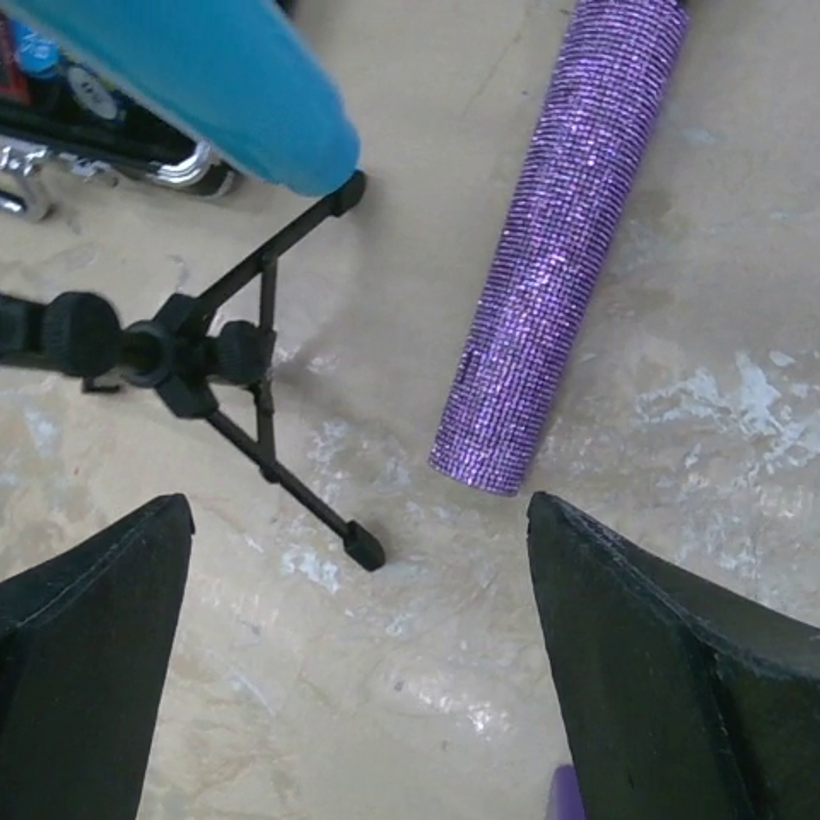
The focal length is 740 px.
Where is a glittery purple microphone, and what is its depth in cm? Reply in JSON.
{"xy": [626, 33], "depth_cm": 25.1}
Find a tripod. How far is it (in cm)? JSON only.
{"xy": [62, 337], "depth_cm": 17.5}
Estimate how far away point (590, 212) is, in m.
0.257
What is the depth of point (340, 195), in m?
0.306
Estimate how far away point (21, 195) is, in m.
0.378
